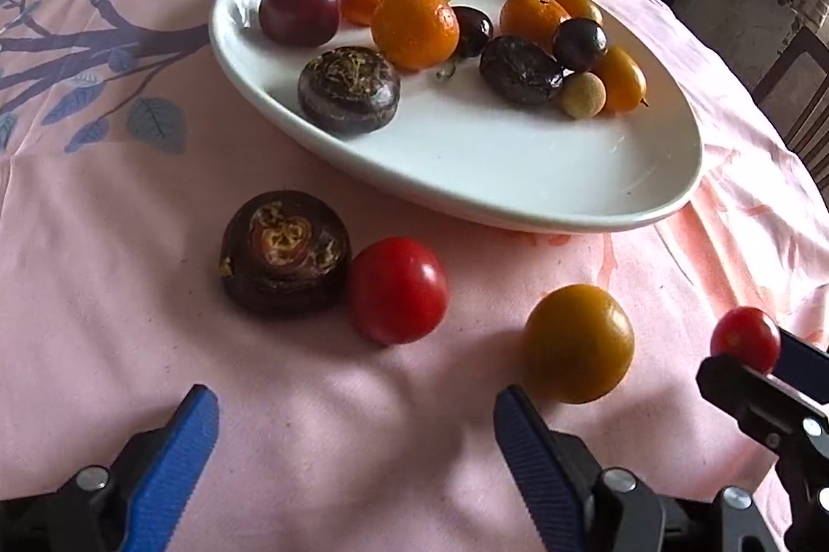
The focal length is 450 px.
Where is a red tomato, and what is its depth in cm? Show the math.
Position in the image: (397, 287)
Opposite edges: (391, 238), (403, 343)
Size in pixels = √((403 − 391)² + (343 − 238)²) = 106 px
True size ≈ 2.9 cm
Distance from the camera = focal length × true size ÷ size in pixels = 450 × 2.9 ÷ 106 = 12.3 cm
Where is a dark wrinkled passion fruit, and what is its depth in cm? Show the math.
Position in the image: (284, 261)
Opposite edges: (220, 253), (350, 253)
Size in pixels = 350 − 220 = 130 px
True size ≈ 3.9 cm
Distance from the camera = focal length × true size ÷ size in pixels = 450 × 3.9 ÷ 130 = 13.5 cm
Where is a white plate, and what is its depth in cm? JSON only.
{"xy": [458, 150], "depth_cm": 17.4}
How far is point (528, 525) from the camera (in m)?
0.109
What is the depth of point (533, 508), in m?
0.084
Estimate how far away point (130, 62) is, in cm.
19.3
